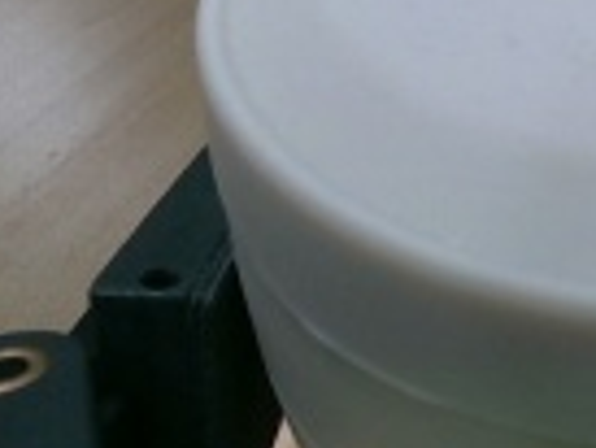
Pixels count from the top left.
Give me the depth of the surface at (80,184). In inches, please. Approximately 12 inches
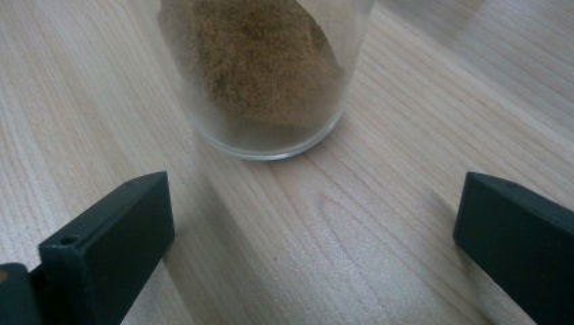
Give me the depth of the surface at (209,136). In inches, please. Approximately 4 inches
